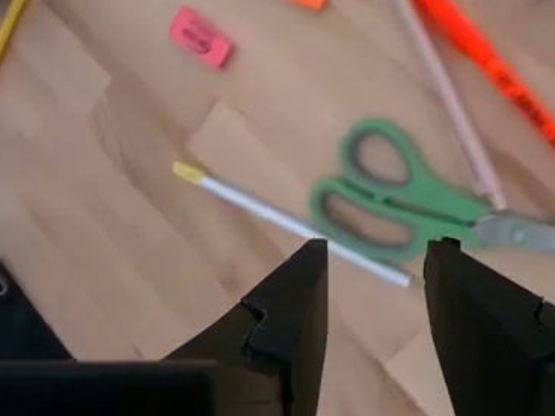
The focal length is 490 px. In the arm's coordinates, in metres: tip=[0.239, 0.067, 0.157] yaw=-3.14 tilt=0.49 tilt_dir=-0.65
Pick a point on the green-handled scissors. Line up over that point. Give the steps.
Green-handled scissors: at (438, 208)
Where the gripper would land: (477, 191)
Offset right in the image ≈ -0.019 m
Offset up in the image ≈ -0.010 m
Image right, in the arm's axes = (cos(yaw), sin(yaw)) = (cos(-3.14), sin(-3.14)) = (-1.000, -0.002)
Image up, in the arm's axes = (-sin(yaw), cos(yaw)) = (0.002, -1.000)
Move = offset right * image right + offset up * image up = -0.019 * (-1.000, -0.002) + (-0.010) * (0.002, -1.000) = (0.019, 0.010) m
Target = tip + move = (0.239, 0.067) + (0.019, 0.010) = (0.258, 0.077) m
Length of the move = sqrt(0.019^2 + 0.010^2) = 0.021 m
Lined up before the move (within 0.02 m)? 0.021 >= 0.02, so no
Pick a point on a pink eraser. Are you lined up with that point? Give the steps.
Pink eraser: at (202, 36)
Where the gripper would land: (477, 191)
Offset right in the image ≈ -0.170 m
Offset up in the image ≈ 0.093 m
Image right, in the arm's axes = (cos(yaw), sin(yaw)) = (cos(-3.14), sin(-3.14)) = (-1.000, -0.002)
Image up, in the arm's axes = (-sin(yaw), cos(yaw)) = (0.002, -1.000)
Move = offset right * image right + offset up * image up = -0.170 * (-1.000, -0.002) + 0.093 * (0.002, -1.000) = (0.170, -0.093) m
Target = tip + move = (0.239, 0.067) + (0.170, -0.093) = (0.409, -0.026) m
Length of the move = sqrt(0.170^2 + (-0.093)^2) = 0.194 m
Lined up (within 0.02 m)? 0.194 >= 0.02, so no
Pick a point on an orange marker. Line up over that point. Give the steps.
Orange marker: at (498, 73)
Where the gripper would land: (477, 191)
Offset right in the image ≈ 0.010 m
Offset up in the image ≈ 0.062 m
Image right, in the arm's axes = (cos(yaw), sin(yaw)) = (cos(-3.14), sin(-3.14)) = (-1.000, -0.002)
Image up, in the arm's axes = (-sin(yaw), cos(yaw)) = (0.002, -1.000)
Move = offset right * image right + offset up * image up = 0.010 * (-1.000, -0.002) + 0.062 * (0.002, -1.000) = (-0.010, -0.062) m
Target = tip + move = (0.239, 0.067) + (-0.010, -0.062) = (0.229, 0.005) m
Length of the move = sqrt((-0.010)^2 + (-0.062)^2) = 0.063 m
Lined up before the move (within 0.02 m)? 0.063 >= 0.02, so no
